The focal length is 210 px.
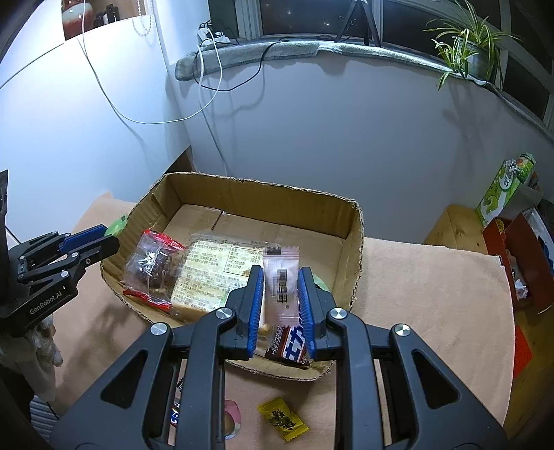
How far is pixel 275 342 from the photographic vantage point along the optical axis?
15.9 centimetres

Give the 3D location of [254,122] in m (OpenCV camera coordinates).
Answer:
(-0.071, -0.286, 0.590)

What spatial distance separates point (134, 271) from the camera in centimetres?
17.6

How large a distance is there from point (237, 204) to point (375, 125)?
1.461 feet

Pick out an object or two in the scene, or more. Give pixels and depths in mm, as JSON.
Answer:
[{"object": "pink candy sachet", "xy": [281, 277], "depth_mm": 117}]

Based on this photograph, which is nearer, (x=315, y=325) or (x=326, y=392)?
(x=315, y=325)

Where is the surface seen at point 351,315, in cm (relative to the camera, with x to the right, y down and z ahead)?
(2.9, 3.8, 7.4)

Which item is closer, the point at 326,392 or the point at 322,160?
the point at 326,392

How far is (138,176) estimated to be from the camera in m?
0.508

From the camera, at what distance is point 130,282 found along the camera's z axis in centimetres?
17.6

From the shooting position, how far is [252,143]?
0.647m

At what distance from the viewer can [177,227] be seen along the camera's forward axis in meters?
0.279

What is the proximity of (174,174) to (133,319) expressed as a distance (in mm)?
199

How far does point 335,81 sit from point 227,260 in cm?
48.6

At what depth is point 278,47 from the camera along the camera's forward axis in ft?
1.301

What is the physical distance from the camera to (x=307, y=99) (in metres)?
0.494

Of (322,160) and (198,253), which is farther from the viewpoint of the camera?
(322,160)

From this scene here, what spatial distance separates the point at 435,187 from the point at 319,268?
59.7 centimetres
